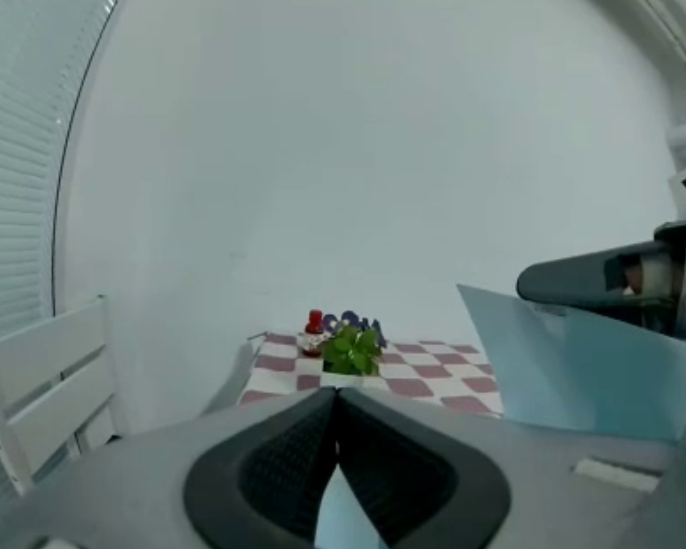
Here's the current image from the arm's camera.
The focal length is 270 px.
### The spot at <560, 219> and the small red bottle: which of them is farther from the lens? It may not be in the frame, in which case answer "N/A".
The spot at <560, 219>, it's more distant.

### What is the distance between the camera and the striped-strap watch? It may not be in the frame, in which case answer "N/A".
N/A

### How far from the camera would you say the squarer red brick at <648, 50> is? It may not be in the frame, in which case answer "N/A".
N/A

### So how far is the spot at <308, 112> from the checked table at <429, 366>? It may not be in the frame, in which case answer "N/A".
~72.4 cm

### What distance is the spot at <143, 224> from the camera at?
Maybe 62.4 cm.

